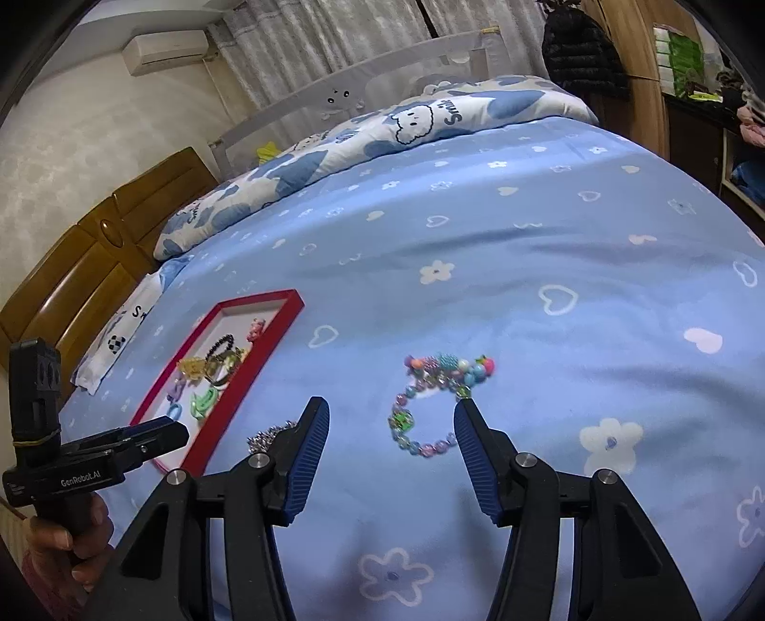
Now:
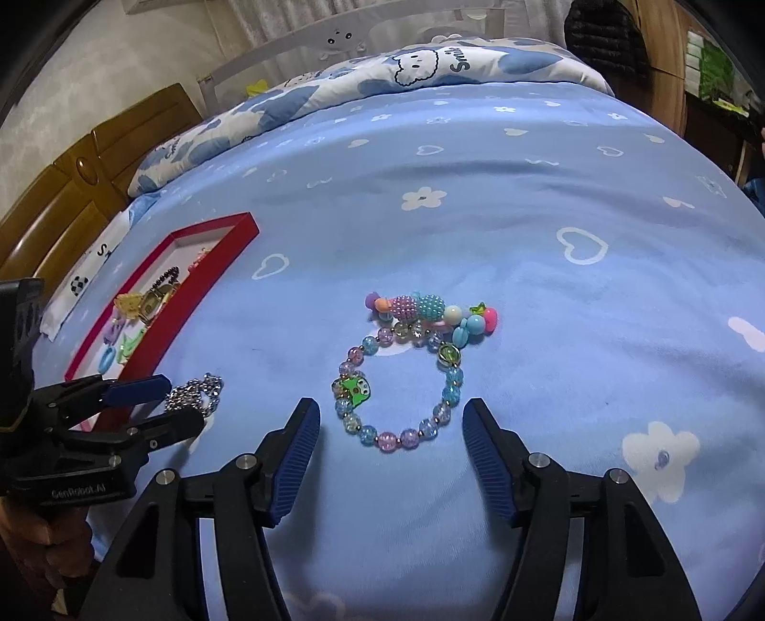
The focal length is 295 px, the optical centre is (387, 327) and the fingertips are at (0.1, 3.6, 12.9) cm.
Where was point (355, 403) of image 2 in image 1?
[404, 429]
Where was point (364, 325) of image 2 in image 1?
[405, 378]
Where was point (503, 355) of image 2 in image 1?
[499, 389]
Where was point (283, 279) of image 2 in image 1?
[335, 347]
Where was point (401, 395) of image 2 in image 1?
[433, 422]
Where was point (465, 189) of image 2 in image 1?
[469, 260]
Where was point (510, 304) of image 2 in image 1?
[504, 353]
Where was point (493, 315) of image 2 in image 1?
[491, 363]
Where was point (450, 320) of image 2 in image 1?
[462, 369]
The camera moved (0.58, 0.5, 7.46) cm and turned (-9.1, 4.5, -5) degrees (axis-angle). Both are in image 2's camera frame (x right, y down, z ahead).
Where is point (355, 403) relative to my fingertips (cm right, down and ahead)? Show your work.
In image 1: (404, 429)
Lens distortion: too large to triangulate
Depth ≈ 13.4 cm
Right of the camera = (x − centre x) × depth ÷ focal length = (355 − 387) × 13.4 ÷ 295 = -1.5 cm
Down from the camera = (y − centre y) × depth ÷ focal length = (403 − 327) × 13.4 ÷ 295 = 3.5 cm
Offset = (right, down, depth) − fingertips = (-1.5, 3.5, 13.4) − (0.1, 3.6, 12.9) = (-1.6, -0.1, 0.5) cm
Between the fingers? yes
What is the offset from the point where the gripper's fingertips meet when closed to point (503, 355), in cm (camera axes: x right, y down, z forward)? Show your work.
In image 1: (499, 389)
Lens distortion: small
With the camera's turn undone = (499, 389) rotated by (9.1, -4.5, 5) degrees = (468, 348)
Parallax in x = 468 − 503 = -35 px
Pixels from centre = 468 − 387 = 81 px
Depth = (focal length × move right − pixels from centre × move ahead) ÷ parallax = (295 × 0.58 − 81 × 7.46) ÷ (-35) = (171.1 − 604.26) ÷ (-35) = -433.16 ÷ (-35) = 12.4 cm
Right of the camera ≈ 5.1 cm
Down from the camera ≈ 1.2 cm
Offset = (right, down, depth) − fingertips = (5.1, 1.2, 12.4) − (0.1, 3.6, 12.9) = (5.0, -2.4, -0.5) cm
Between the fingers? no
